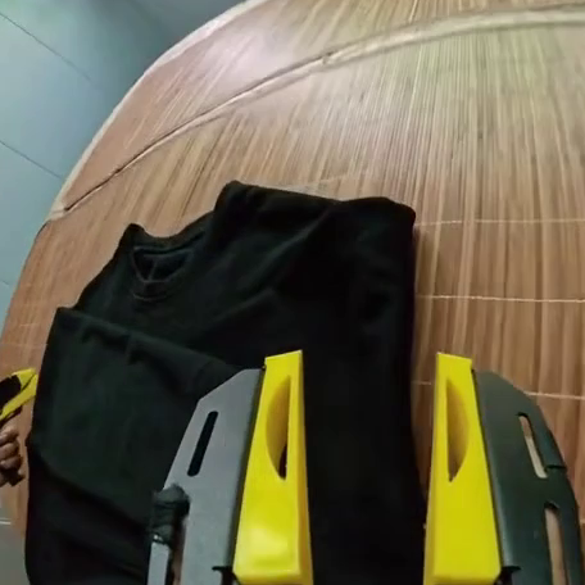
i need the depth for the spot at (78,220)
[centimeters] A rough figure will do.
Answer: Approximately 91 cm.
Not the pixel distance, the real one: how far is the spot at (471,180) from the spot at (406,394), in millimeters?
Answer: Approximately 173 mm.
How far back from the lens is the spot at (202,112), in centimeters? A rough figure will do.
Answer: Approximately 66 cm.
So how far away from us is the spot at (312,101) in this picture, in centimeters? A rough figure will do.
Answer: Approximately 44 cm.
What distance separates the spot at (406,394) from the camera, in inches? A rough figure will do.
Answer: Approximately 8 in.
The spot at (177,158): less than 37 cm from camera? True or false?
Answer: False.
